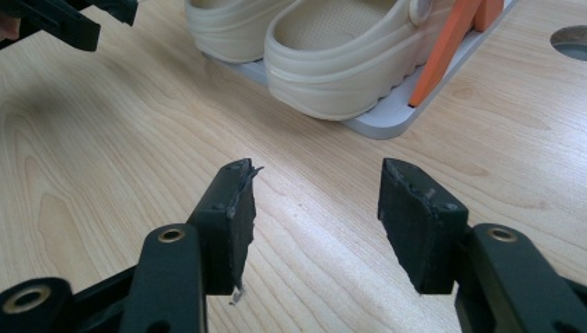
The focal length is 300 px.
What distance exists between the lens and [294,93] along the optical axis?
0.648ft

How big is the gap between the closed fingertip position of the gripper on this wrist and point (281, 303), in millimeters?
85

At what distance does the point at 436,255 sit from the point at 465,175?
0.450ft

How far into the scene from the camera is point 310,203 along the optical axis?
0.638 ft

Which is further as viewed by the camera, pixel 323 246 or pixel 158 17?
pixel 158 17

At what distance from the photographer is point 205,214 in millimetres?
71

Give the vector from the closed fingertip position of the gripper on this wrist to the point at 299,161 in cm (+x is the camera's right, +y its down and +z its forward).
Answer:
(-0.4, -1.0, 10.4)

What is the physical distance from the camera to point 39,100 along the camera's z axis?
0.32 m

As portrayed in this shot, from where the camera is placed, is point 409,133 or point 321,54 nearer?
point 321,54

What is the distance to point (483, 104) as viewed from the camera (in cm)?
21.9

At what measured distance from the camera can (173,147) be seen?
0.804ft

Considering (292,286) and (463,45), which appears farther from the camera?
(463,45)

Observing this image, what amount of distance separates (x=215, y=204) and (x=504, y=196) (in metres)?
0.18

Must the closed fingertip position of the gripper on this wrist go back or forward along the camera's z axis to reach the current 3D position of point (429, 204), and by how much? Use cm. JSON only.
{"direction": "back", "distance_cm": 3.9}

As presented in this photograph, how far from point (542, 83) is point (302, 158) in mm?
187

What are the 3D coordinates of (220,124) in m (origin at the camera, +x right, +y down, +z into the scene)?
(-0.060, -0.035, 0.252)

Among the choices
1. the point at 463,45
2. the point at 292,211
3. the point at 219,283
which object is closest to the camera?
the point at 219,283

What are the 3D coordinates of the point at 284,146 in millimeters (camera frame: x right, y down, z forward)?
(-6, -15, 226)

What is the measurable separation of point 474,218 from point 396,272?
0.185ft

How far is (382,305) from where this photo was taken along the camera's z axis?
0.15 metres

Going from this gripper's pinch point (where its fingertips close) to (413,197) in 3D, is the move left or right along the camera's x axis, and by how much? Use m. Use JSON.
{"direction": "right", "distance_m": 0.023}

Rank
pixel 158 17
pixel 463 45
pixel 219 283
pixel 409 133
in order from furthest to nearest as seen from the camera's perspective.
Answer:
pixel 158 17 → pixel 463 45 → pixel 409 133 → pixel 219 283

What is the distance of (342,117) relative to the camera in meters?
0.21

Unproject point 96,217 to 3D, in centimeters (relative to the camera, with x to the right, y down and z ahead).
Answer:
(-14.2, 3.7, 21.7)

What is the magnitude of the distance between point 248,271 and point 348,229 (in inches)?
2.50

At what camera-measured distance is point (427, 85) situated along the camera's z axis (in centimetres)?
20.3

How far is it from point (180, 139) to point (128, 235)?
0.279 feet
